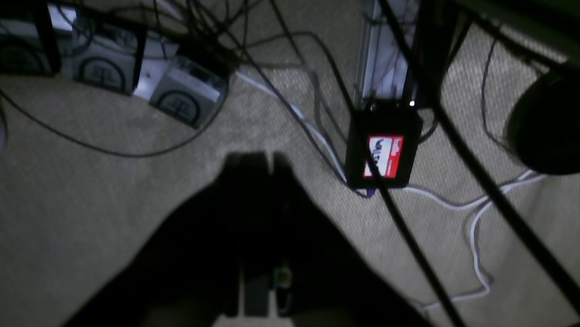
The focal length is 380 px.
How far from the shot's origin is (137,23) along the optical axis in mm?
548

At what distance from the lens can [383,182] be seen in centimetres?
61.2

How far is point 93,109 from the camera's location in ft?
2.114

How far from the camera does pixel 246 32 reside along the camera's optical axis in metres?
0.570

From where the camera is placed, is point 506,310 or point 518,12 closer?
point 518,12

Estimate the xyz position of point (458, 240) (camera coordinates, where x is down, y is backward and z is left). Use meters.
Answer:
(0.165, -0.846, -0.355)

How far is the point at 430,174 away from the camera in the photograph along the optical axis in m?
0.754

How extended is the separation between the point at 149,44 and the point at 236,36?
128 millimetres

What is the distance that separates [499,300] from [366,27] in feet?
2.506

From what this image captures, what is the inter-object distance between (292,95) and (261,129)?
3.21 inches

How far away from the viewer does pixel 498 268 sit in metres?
0.895

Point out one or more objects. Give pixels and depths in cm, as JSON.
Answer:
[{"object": "red label", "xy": [384, 152], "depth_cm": 58.9}]

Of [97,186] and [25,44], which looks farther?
[97,186]

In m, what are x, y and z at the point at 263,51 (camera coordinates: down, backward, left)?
(-0.169, -0.588, 0.042)

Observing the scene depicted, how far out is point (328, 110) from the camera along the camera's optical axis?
2.101 ft

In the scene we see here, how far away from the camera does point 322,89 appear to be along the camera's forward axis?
0.620 m

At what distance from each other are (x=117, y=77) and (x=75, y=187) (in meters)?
0.300
